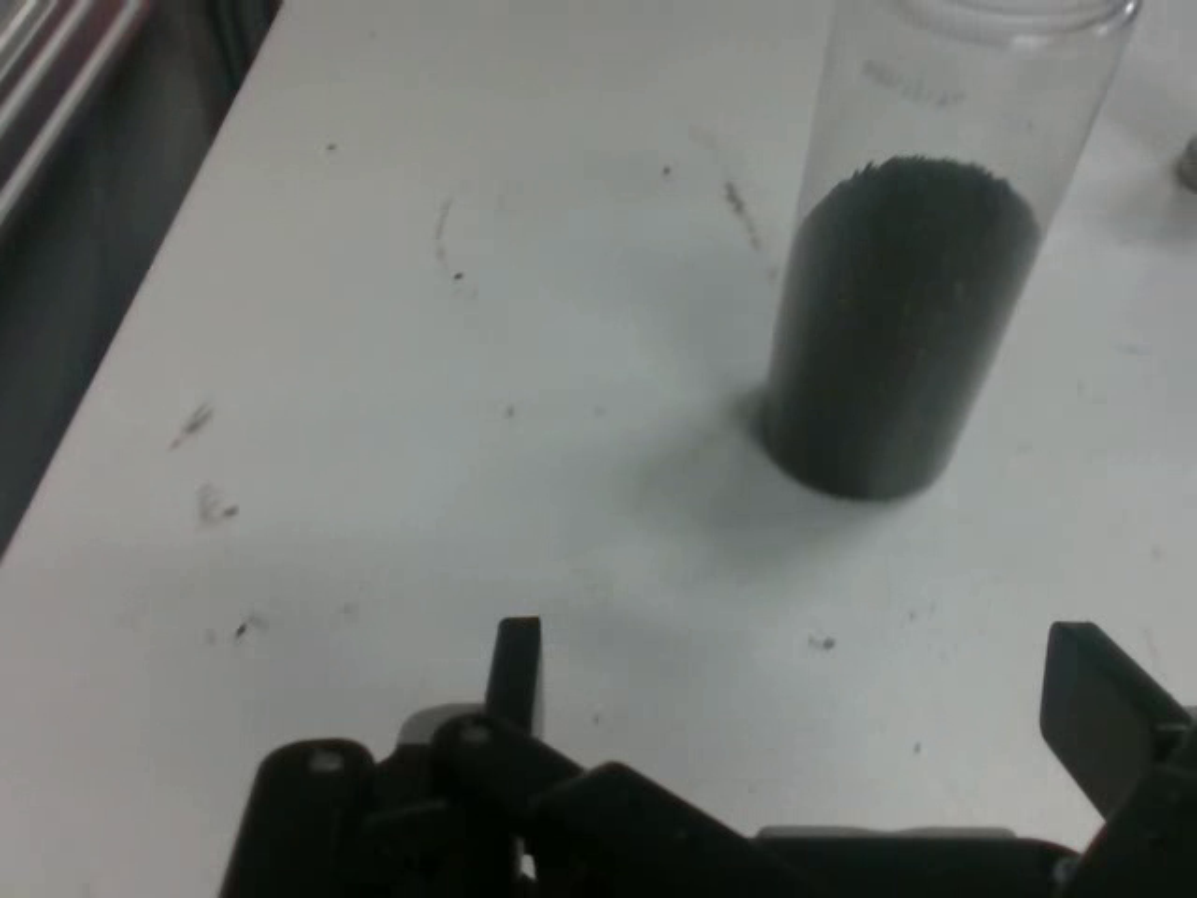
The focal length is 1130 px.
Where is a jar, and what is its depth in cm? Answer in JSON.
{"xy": [958, 107], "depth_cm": 24.7}
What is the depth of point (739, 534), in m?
0.352
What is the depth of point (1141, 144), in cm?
47.0
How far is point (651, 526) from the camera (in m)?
0.354
